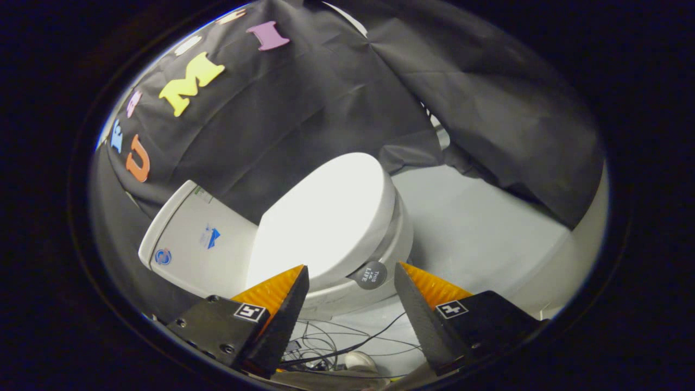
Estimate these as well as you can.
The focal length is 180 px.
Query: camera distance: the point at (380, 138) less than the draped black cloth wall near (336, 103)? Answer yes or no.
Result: No
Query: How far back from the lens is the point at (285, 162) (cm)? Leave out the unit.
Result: 96
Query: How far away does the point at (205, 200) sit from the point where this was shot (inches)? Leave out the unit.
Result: 17
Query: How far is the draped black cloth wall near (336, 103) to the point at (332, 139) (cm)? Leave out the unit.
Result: 25
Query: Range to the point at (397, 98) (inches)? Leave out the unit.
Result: 29
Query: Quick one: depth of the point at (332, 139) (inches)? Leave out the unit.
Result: 38
